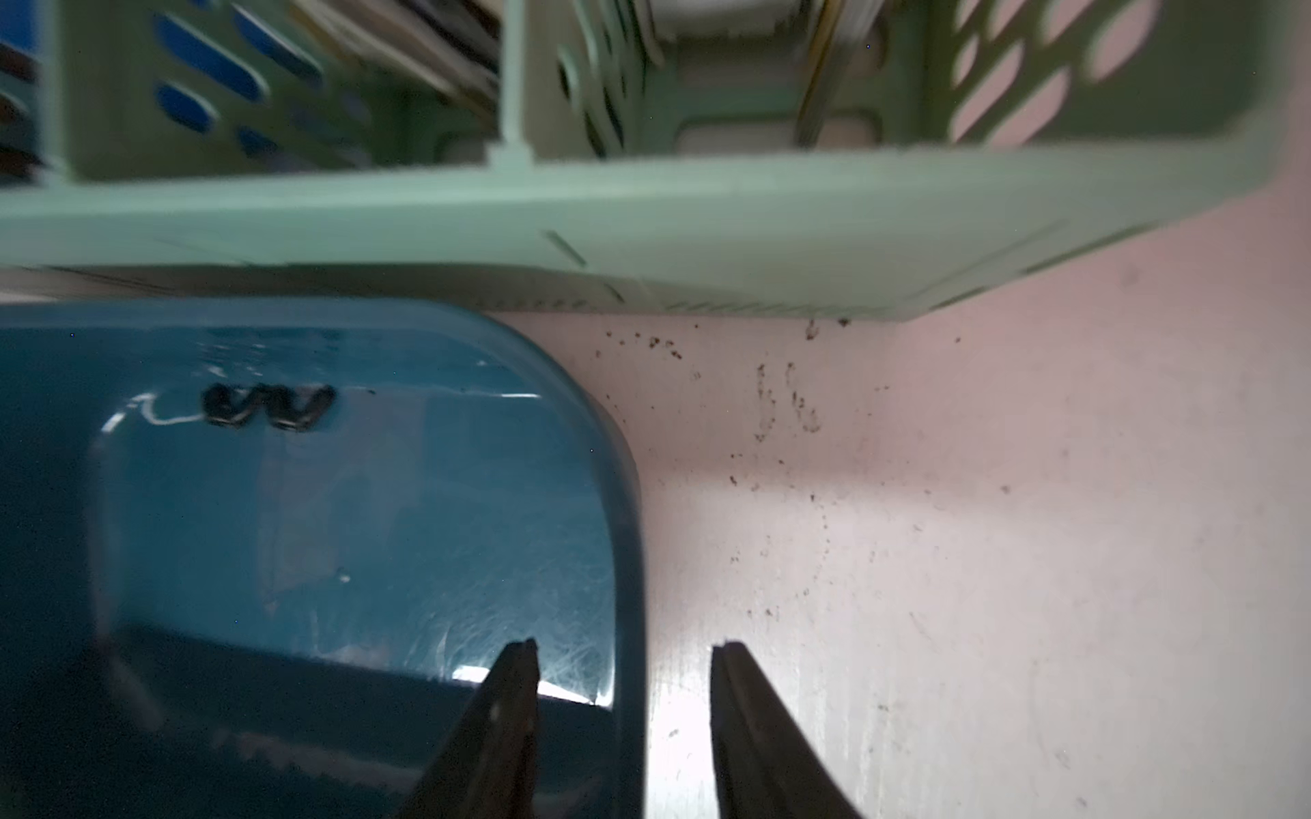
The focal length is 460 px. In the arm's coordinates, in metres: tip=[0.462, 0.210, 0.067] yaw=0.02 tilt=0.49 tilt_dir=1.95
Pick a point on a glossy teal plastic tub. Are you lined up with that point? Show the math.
Glossy teal plastic tub: pixel (266, 595)
Spot straight below the gripper: (666, 576)
Offset right in the image ≈ -0.152 m
Offset up in the image ≈ -0.017 m
Image right, in the arm's axes = (cos(yaw), sin(yaw)) = (cos(0.02), sin(0.02)) = (1.000, 0.020)
Image up, in the arm's axes = (-sin(yaw), cos(yaw)) = (-0.020, 1.000)
Move = offset right · image right + offset up · image up = -0.152 · (1.000, 0.020) + (-0.017) · (-0.020, 1.000) = (-0.152, -0.020) m
New position = tip + move = (0.462, 0.210) + (-0.152, -0.020) = (0.310, 0.190) m
Length of the move = √((-0.152)² + (-0.020)²) = 0.153 m
Lined up (within 0.02 m)? 0.153 ≥ 0.02, so no
